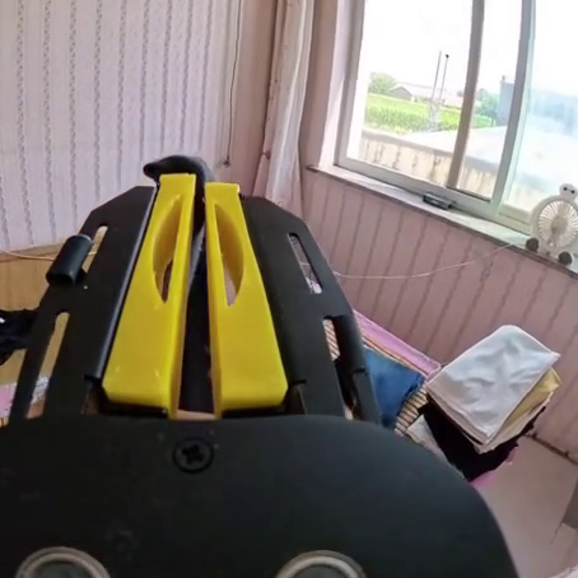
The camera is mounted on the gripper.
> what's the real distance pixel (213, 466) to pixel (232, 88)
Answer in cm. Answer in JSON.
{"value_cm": 239.1}
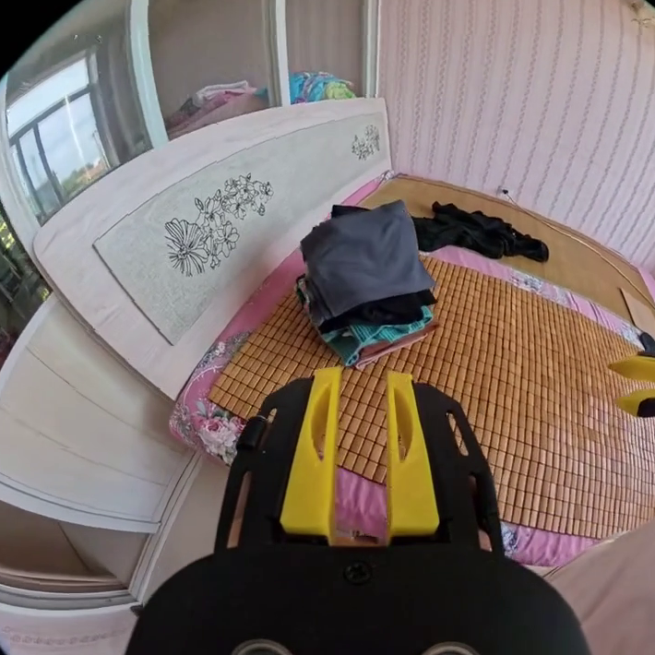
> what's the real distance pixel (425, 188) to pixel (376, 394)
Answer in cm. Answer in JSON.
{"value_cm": 155.8}
